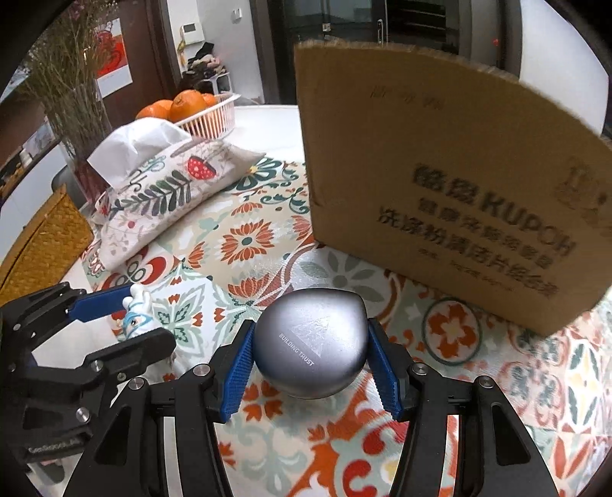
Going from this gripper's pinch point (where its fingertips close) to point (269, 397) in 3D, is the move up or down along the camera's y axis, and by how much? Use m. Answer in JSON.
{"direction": "down", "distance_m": 0.044}

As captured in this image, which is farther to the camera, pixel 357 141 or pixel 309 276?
pixel 309 276

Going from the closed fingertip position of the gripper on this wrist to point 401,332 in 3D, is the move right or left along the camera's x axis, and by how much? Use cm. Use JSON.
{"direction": "right", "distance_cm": 5.9}

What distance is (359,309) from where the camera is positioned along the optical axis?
3.96 inches

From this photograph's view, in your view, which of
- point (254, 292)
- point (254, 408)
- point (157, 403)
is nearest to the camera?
point (157, 403)

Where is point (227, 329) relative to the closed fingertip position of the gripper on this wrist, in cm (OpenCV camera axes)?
(-5.9, 1.0, 2.5)

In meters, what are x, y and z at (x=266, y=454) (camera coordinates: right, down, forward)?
(-0.024, 0.109, 0.101)

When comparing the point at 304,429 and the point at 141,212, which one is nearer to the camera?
the point at 304,429

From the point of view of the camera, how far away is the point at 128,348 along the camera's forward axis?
0.268 ft

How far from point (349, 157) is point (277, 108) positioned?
529 millimetres

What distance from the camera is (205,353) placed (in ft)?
0.469

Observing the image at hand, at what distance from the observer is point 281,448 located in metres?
0.103

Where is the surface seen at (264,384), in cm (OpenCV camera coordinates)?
(-2.8, 7.4, 12.9)

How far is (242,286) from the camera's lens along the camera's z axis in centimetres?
17.6

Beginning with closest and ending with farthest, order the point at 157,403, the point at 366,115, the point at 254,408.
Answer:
1. the point at 157,403
2. the point at 366,115
3. the point at 254,408

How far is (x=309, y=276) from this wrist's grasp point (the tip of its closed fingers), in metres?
0.054

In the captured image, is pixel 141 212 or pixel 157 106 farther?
pixel 157 106

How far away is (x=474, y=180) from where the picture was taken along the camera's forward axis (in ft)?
0.277

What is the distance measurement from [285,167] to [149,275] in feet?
0.674

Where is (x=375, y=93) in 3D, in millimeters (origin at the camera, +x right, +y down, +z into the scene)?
(29, -75, 81)

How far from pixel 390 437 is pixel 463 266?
112mm

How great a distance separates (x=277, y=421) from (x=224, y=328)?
74mm

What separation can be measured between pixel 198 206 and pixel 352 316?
0.232m

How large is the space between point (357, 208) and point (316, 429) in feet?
0.442

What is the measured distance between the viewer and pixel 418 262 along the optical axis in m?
0.148

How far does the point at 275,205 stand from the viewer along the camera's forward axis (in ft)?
0.773

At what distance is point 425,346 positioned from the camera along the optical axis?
0.134 meters
